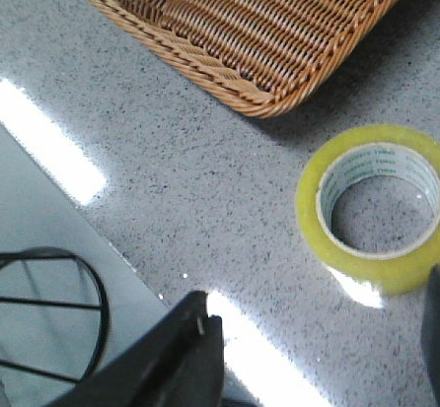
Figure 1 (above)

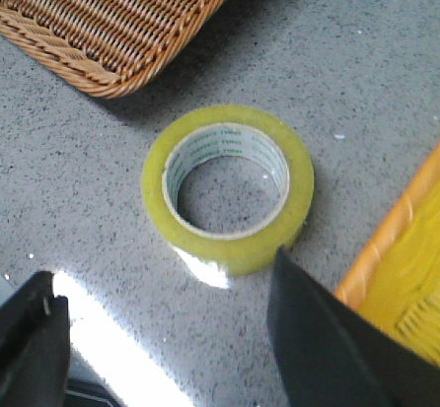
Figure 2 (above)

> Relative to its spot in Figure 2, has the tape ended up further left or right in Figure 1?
right
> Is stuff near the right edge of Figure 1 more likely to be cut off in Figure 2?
no
